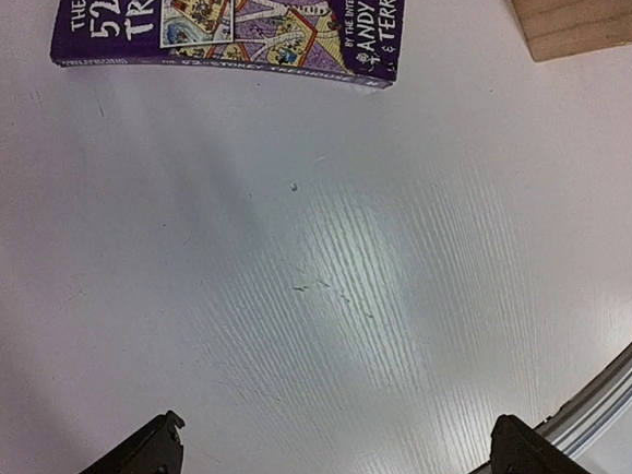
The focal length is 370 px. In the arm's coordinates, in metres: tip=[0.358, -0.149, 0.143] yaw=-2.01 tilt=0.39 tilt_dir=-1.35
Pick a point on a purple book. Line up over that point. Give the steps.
Purple book: pixel (335, 37)
Going straight down, the gripper lands at: (268, 292)
Offset right in the image ≈ 0.034 m
Offset up in the image ≈ 0.148 m
Image right, in the arm's axes = (cos(yaw), sin(yaw)) = (cos(-2.01), sin(-2.01)) = (-0.425, -0.905)
Image up, in the arm's axes = (-sin(yaw), cos(yaw)) = (0.905, -0.425)
Move = offset right · image right + offset up · image up = 0.034 · (-0.425, -0.905) + 0.148 · (0.905, -0.425) = (0.119, -0.094) m
Target = tip + move = (0.358, -0.149) + (0.119, -0.094) = (0.477, -0.243) m
Length of the move = √(0.119² + (-0.094)²) = 0.152 m
Lined up before moving (within 0.02 m)? 0.152 ≥ 0.02, so no
